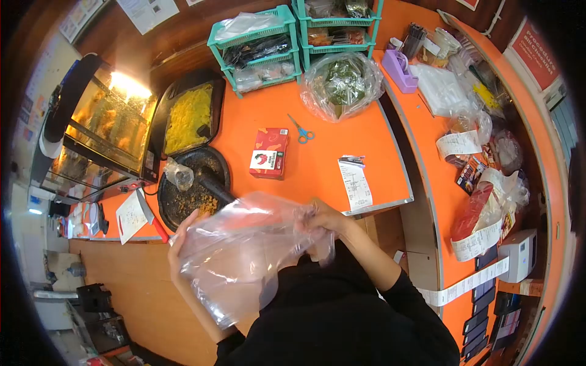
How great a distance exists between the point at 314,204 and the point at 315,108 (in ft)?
1.410

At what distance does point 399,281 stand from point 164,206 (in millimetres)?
829

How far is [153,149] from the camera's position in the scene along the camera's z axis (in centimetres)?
65.7

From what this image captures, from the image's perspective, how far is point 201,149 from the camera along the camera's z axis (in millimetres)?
655

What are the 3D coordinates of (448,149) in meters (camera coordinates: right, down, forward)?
(0.513, -0.135, 0.470)

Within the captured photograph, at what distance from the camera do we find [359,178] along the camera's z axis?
2.032 feet

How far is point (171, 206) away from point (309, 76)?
29.09 inches

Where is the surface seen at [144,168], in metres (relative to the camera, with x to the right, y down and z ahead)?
(-0.665, -0.091, 0.616)

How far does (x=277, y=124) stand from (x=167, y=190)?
1.713ft

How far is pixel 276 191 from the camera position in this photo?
0.666m

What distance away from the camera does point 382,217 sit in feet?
4.573

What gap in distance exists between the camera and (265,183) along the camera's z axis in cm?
66.7

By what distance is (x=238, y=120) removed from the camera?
2.487ft

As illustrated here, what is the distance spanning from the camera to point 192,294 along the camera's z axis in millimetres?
313

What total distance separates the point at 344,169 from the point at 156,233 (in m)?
0.809

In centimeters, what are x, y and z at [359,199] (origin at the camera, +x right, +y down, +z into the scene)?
(21.0, 3.3, 59.7)

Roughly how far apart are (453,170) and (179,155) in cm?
106.5

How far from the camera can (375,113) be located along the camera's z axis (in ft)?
2.196
